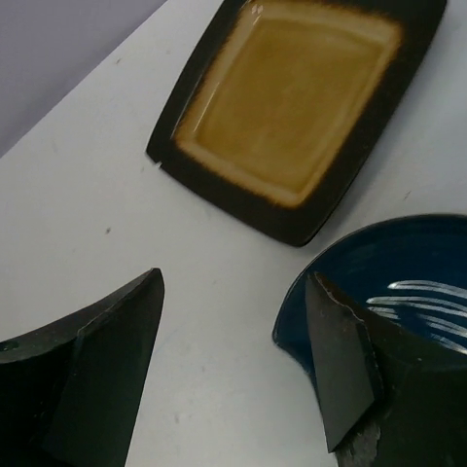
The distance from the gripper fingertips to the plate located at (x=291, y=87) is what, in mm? The gap is 212mm.
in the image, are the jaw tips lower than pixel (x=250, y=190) Yes.
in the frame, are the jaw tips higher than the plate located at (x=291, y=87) No.
